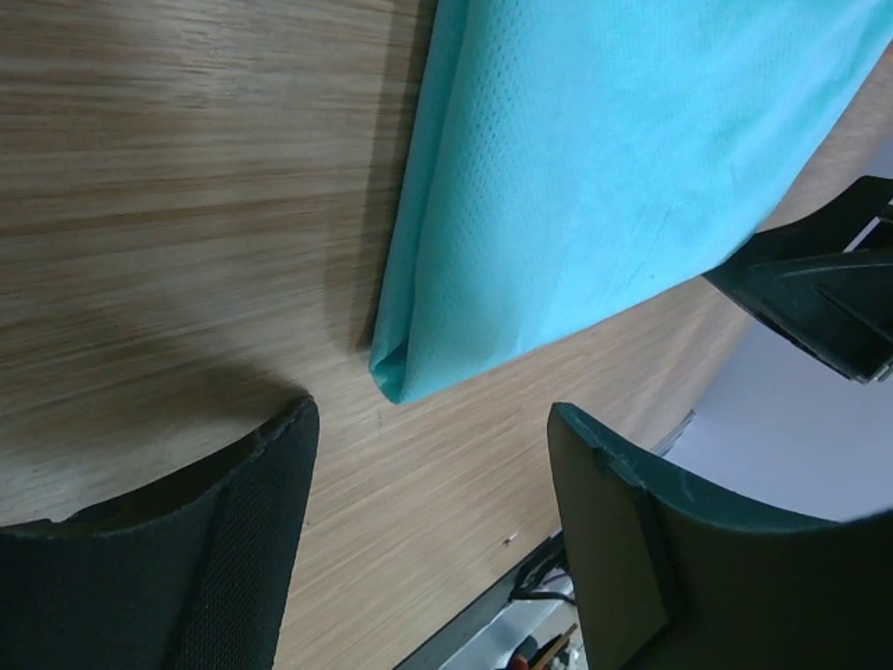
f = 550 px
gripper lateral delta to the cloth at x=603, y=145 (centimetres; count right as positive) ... 5
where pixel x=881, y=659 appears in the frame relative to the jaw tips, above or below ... below
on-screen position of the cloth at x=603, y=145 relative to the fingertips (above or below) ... above
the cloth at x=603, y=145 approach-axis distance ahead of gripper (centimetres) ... 5
